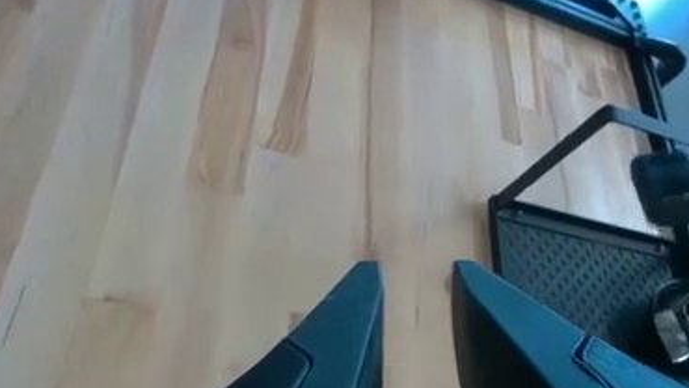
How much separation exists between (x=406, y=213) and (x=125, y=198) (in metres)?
0.218

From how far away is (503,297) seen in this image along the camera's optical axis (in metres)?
0.088

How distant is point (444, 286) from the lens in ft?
1.588

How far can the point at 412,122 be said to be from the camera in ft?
1.823

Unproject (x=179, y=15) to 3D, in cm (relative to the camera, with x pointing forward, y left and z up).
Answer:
(51.5, 13.8, 14.9)

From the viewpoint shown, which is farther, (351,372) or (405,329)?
(405,329)

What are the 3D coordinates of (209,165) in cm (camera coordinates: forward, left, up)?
(45.8, 10.0, 2.2)

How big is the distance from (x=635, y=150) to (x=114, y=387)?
57.4cm

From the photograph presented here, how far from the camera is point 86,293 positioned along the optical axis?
1.260ft

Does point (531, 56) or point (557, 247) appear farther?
point (531, 56)

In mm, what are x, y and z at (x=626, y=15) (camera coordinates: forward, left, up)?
(749, -358, 225)

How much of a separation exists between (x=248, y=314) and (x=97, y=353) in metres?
0.095

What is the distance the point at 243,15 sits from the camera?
54.0 cm

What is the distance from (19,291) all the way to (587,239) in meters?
0.465

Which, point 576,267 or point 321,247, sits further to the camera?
point 576,267

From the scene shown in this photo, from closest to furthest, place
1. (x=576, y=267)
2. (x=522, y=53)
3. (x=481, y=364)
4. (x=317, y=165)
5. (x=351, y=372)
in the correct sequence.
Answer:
(x=351, y=372)
(x=481, y=364)
(x=317, y=165)
(x=576, y=267)
(x=522, y=53)

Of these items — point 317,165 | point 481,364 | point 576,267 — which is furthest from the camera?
point 576,267

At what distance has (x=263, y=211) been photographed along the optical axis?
0.456 m

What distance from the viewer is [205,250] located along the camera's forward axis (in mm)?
425

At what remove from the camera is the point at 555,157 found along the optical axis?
0.464 m

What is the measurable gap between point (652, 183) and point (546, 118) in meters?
0.272

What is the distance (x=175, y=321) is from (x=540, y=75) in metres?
0.471

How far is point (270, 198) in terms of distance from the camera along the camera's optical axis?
1.520 ft
